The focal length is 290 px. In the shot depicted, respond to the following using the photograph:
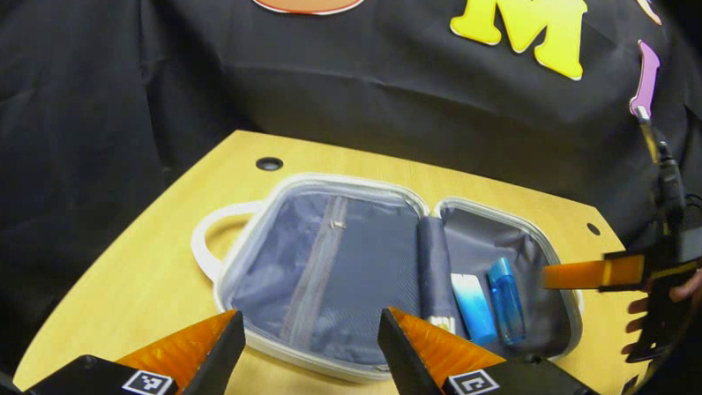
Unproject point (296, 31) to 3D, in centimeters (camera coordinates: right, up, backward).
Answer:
(-9.5, 37.2, -45.3)

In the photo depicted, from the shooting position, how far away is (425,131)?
0.574 metres

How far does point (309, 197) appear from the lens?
0.359 m

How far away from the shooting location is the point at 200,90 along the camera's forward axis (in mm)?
527

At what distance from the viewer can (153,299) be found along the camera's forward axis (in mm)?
226

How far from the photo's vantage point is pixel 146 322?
20.1cm

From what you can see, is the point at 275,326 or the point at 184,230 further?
the point at 184,230

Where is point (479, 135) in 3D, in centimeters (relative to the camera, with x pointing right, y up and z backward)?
(28.8, 15.4, -56.4)

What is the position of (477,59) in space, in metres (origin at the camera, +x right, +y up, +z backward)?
(0.265, 0.312, -0.462)

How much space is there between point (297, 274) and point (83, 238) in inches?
24.10

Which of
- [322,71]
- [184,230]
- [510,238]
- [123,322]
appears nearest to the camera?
[123,322]

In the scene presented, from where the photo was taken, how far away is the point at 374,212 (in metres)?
0.365

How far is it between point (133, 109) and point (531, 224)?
79.9 cm

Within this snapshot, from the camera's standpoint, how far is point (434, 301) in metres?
0.240

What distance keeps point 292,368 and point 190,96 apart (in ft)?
2.085

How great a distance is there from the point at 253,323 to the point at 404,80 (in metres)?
0.526

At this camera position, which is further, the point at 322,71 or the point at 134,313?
the point at 322,71

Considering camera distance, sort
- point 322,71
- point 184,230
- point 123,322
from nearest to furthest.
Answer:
point 123,322
point 184,230
point 322,71

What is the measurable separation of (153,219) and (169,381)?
0.347m

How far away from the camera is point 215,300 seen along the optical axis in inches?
7.39

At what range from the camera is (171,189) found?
0.388 meters

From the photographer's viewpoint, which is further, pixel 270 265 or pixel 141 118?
pixel 141 118

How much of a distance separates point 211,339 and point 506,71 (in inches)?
25.73
